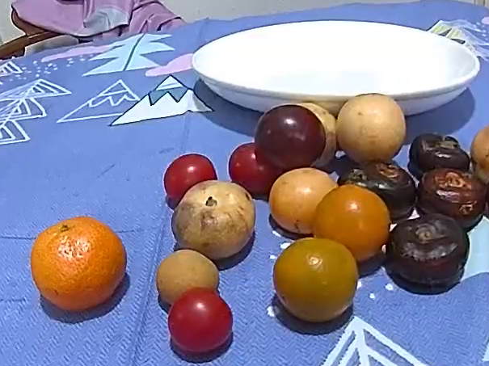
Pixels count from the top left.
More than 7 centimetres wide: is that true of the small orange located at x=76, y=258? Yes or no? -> No
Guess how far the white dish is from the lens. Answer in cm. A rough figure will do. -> 47
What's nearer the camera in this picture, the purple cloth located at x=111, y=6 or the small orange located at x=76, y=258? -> small orange
